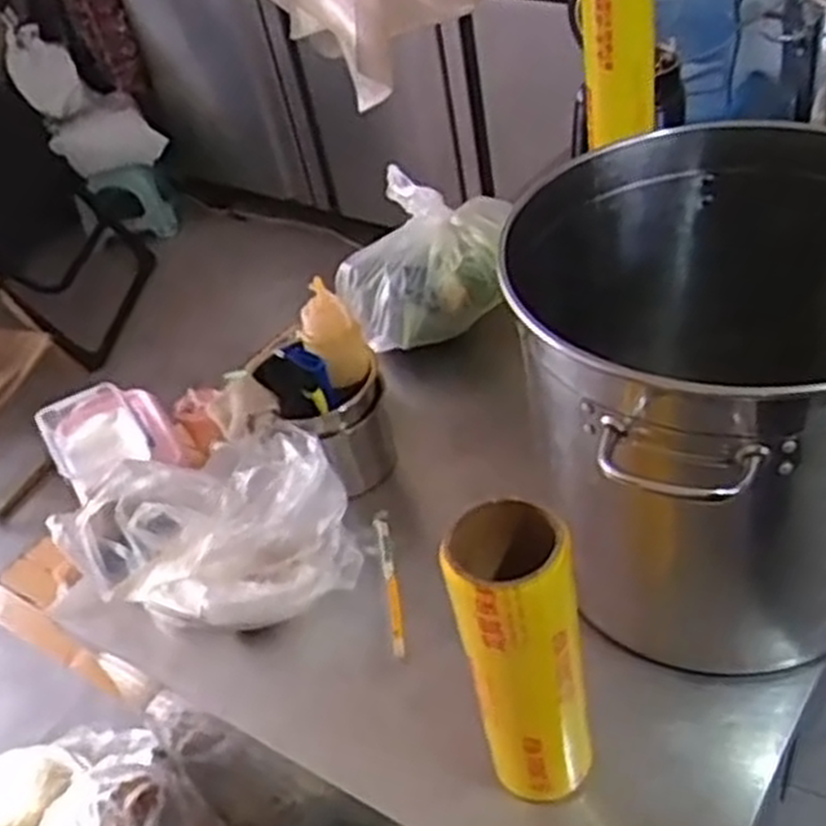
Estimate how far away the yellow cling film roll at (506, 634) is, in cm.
74.8
